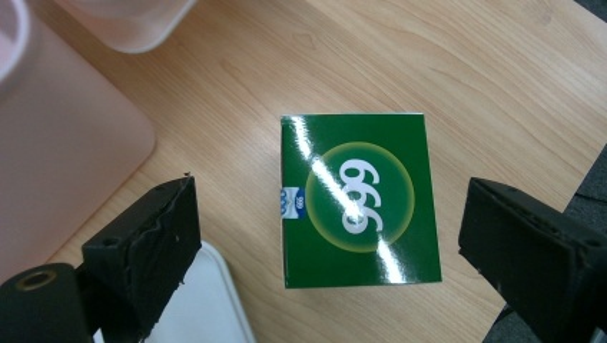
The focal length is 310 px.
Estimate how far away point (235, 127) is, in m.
0.23
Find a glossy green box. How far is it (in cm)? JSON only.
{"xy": [357, 202], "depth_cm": 15.3}
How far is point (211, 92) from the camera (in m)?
0.24
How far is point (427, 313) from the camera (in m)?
0.21
